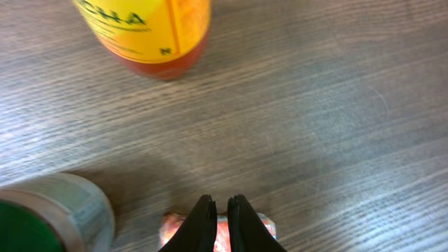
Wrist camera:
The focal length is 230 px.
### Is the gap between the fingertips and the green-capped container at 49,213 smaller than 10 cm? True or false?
True

